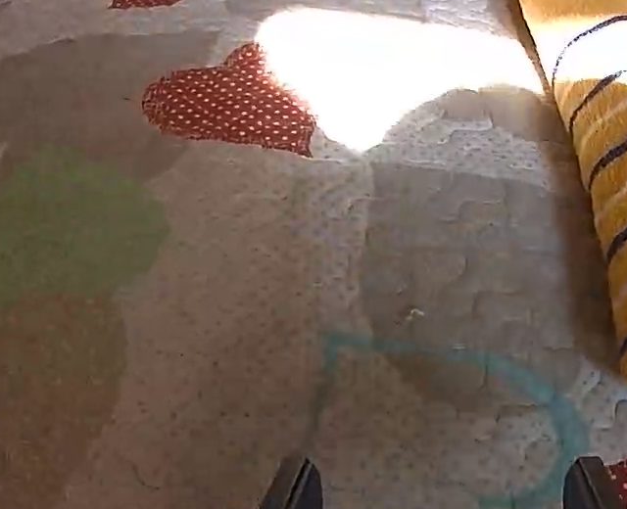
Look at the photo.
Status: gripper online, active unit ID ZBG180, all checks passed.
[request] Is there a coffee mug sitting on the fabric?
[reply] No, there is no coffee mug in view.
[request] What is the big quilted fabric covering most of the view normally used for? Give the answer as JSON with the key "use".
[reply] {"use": "covering a bed"}
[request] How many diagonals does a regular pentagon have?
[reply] Five diagonals
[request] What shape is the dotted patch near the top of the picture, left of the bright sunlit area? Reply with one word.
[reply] Heart
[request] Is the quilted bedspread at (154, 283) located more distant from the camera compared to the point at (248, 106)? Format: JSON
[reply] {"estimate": false}
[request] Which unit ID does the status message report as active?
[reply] The active unit ID is ZBG180.
